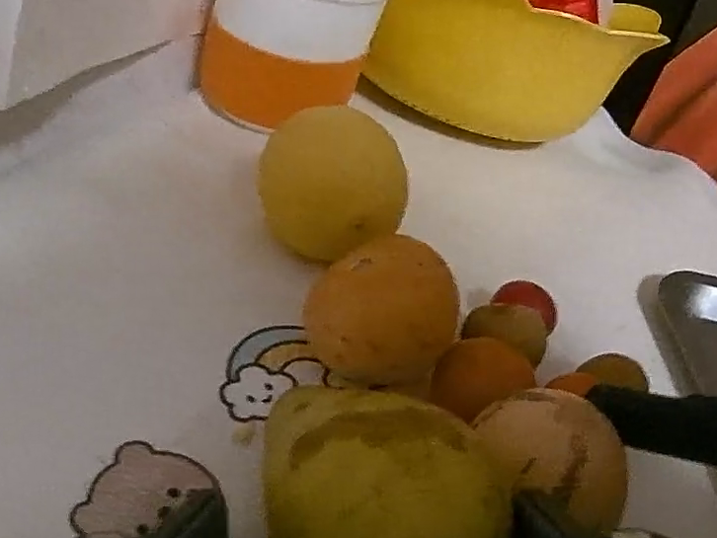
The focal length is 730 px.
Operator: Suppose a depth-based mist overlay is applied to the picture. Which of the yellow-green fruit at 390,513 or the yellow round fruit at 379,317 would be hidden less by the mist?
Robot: The yellow-green fruit.
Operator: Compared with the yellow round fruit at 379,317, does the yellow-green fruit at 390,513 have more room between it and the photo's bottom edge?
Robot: No.
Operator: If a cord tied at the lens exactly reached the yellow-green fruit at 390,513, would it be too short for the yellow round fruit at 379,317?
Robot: Yes.
